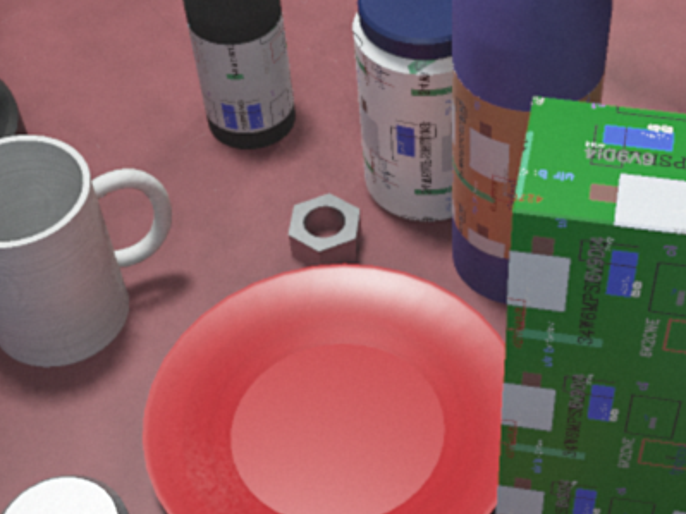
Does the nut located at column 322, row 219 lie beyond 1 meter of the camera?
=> No.
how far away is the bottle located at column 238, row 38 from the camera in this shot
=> Roughly 0.753 meters.
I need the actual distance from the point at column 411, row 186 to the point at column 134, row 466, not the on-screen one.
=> Roughly 0.220 meters.
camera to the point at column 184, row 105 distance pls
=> Roughly 0.851 meters.
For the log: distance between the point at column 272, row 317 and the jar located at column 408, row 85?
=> Roughly 0.147 meters.
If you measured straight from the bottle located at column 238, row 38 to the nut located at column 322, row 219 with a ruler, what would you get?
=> Roughly 0.114 meters.
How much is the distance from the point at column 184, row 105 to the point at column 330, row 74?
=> Roughly 0.097 meters.
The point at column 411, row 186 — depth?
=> Roughly 0.746 meters.
